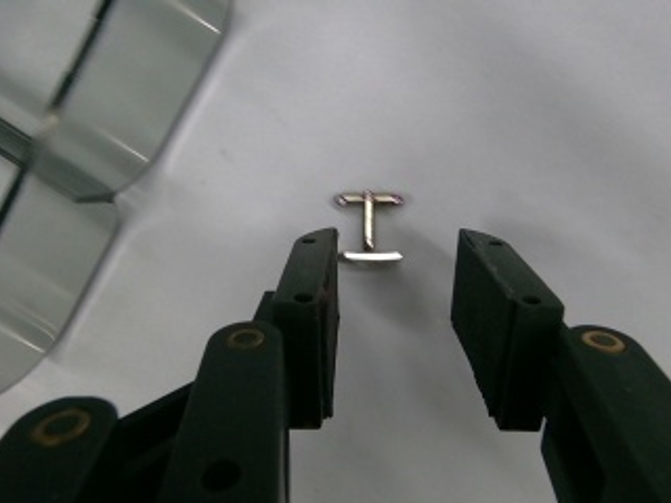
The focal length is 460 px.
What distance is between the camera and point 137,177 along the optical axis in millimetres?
125

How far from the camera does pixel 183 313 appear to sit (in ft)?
0.427

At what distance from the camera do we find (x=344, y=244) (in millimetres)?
123

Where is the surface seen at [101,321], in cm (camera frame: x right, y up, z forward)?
(-6.7, -2.0, 13.3)

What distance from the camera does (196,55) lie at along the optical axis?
0.118 metres

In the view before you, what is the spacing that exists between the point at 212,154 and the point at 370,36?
5.1cm

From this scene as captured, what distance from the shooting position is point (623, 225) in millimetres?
116

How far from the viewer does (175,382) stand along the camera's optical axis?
0.134 m

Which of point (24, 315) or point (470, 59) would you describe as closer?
point (470, 59)

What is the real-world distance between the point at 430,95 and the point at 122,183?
3.34 inches

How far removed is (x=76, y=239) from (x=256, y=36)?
0.074 metres

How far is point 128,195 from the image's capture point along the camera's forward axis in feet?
0.414

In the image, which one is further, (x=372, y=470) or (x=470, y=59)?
(x=372, y=470)

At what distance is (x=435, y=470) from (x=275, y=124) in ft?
0.355

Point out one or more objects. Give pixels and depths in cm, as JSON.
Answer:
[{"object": "small silver cufflink", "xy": [368, 225], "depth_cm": 12.1}]

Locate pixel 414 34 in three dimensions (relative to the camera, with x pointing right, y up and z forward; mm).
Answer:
(20, 54, 113)

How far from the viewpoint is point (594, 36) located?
109 millimetres
